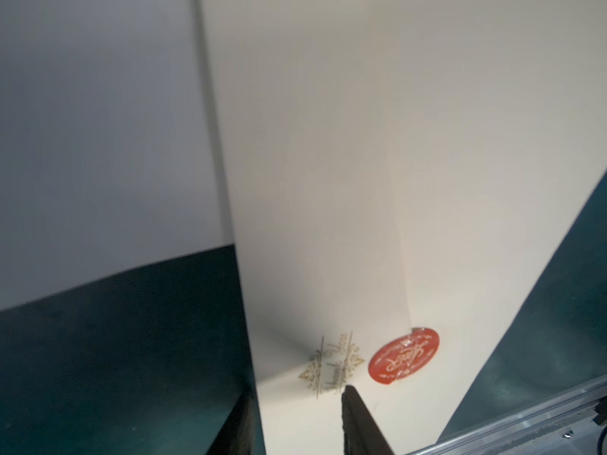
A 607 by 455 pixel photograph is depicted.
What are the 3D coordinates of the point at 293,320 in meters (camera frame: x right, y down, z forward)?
(-0.003, 0.027, 0.075)

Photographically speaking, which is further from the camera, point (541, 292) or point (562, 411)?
point (562, 411)

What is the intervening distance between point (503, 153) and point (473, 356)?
95 millimetres

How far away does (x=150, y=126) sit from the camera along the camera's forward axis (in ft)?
0.15

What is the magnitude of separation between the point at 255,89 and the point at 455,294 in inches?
3.52

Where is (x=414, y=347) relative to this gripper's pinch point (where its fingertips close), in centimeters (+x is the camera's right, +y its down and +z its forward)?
(4.6, -1.2, 0.9)

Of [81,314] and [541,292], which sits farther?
[541,292]

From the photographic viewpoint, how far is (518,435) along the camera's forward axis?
0.21m

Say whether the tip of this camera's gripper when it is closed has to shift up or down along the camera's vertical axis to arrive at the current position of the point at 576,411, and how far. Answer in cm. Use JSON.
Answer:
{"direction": "down", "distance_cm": 9.6}

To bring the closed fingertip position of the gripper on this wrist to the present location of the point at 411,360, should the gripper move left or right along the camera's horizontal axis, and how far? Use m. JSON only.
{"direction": "right", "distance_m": 0.047}

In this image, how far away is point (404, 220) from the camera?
68 mm

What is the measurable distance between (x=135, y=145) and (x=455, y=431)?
0.768 ft

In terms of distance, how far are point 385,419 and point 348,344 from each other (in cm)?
7.3

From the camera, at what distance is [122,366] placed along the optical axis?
0.07m

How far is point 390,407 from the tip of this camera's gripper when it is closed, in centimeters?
6.0

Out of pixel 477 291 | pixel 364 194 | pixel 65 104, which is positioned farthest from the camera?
pixel 477 291

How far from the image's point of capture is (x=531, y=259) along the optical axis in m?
0.09

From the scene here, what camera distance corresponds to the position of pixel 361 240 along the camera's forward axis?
0.07 meters

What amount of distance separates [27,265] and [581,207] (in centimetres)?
15.2

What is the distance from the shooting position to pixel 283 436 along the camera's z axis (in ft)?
0.36

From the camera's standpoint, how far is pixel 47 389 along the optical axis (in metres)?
0.07

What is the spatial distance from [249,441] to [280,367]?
21 mm

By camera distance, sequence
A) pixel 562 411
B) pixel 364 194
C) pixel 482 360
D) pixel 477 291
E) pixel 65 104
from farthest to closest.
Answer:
pixel 562 411, pixel 482 360, pixel 477 291, pixel 364 194, pixel 65 104

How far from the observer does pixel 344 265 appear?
0.07 m

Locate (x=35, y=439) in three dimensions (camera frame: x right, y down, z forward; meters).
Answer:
(-0.083, 0.061, 0.072)

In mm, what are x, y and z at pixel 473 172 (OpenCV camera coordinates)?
(44, -13, 67)
